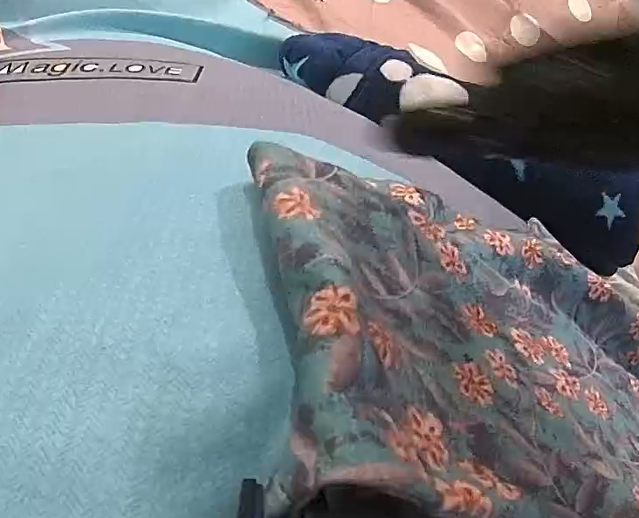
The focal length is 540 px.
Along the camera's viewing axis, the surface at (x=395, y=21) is 0.81 meters out.
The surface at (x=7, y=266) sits 0.17 meters from the camera.
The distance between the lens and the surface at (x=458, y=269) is 0.23 meters.
